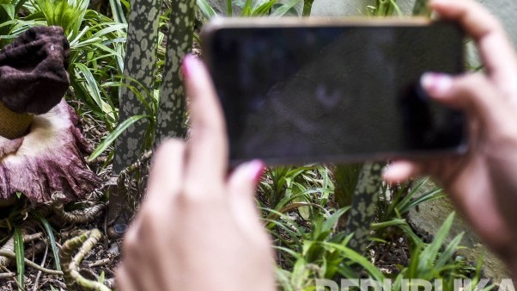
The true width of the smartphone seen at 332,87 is 83 mm.
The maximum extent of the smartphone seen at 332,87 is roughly 148 mm.
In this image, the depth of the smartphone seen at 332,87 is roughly 628 mm.
